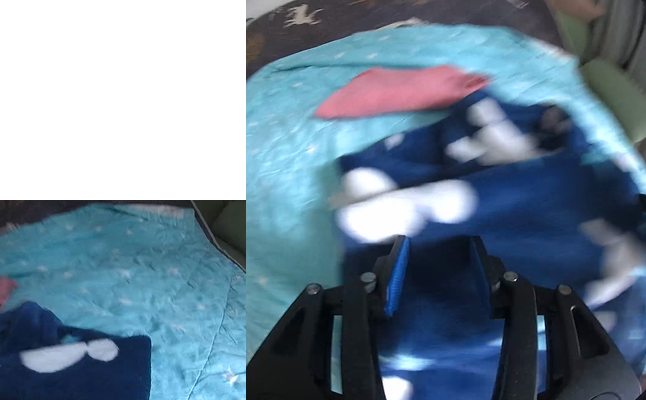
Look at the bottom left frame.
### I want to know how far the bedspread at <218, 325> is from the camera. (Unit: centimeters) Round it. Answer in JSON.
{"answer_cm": 30}

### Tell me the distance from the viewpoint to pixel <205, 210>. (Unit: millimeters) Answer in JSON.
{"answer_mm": 883}

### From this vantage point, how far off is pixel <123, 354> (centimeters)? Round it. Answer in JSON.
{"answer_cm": 17}

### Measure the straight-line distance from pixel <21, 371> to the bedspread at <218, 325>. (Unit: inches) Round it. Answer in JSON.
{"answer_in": 11}

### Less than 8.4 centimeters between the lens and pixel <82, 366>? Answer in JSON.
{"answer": false}

